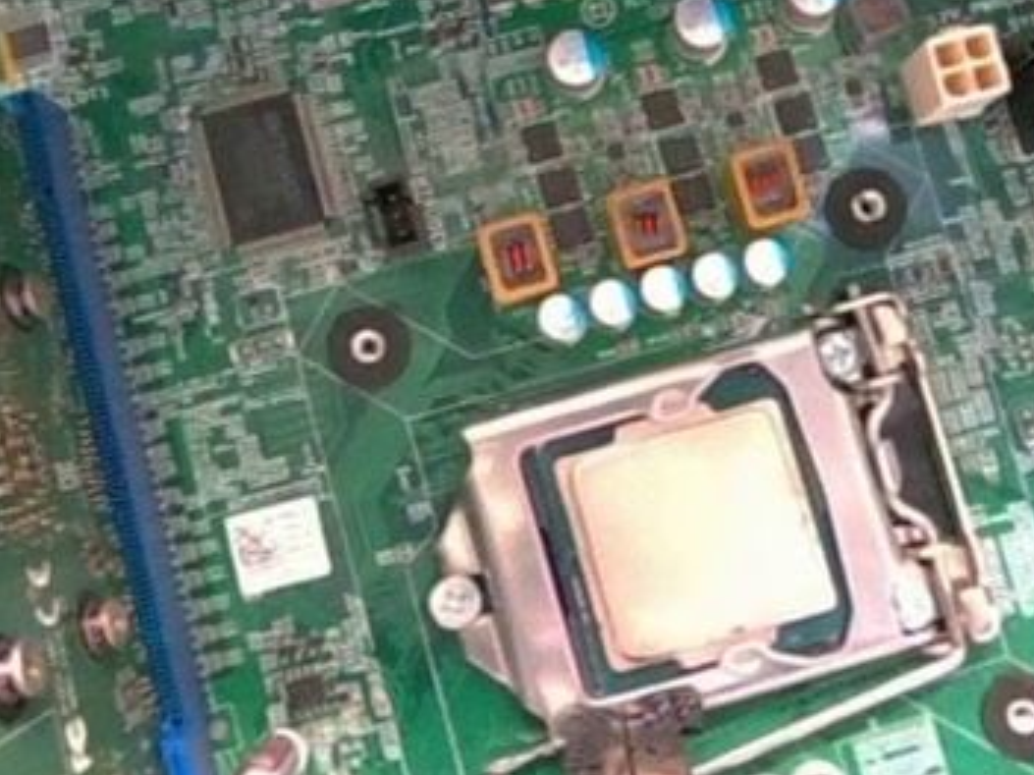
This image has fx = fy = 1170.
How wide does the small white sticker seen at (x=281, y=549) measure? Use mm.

13mm

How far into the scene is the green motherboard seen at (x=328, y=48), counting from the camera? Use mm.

172mm

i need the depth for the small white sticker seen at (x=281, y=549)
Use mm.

165mm

